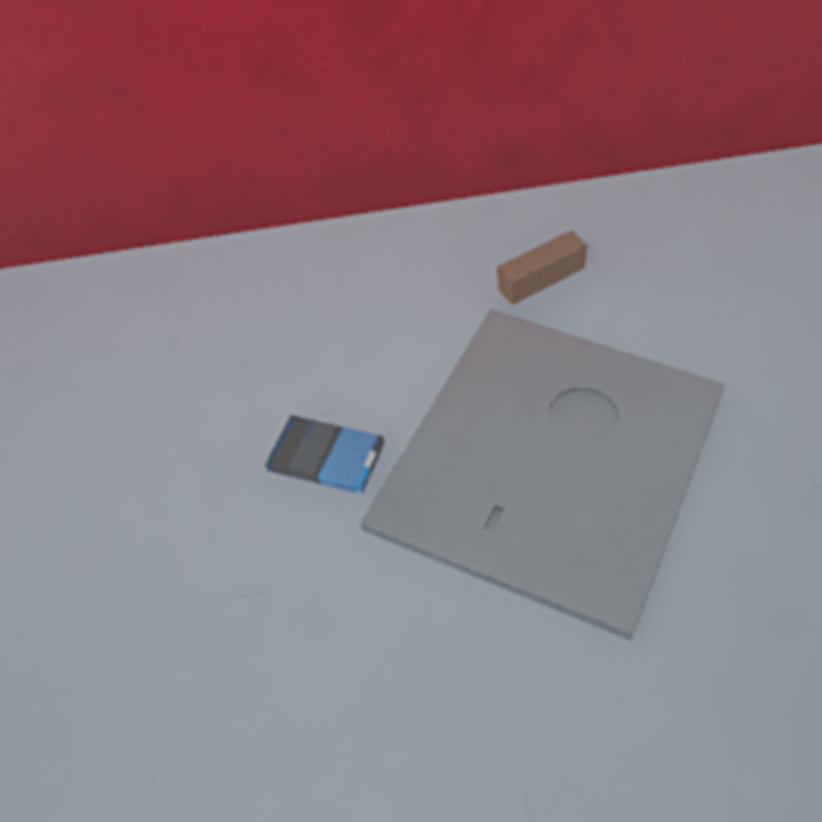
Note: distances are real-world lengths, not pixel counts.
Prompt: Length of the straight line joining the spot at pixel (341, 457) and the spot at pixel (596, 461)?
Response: 16 centimeters

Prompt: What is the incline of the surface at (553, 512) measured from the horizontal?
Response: 0°

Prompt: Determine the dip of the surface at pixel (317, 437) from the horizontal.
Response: 0°

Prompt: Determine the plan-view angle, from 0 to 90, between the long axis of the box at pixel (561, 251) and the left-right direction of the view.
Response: 31°

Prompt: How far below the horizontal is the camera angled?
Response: 53°

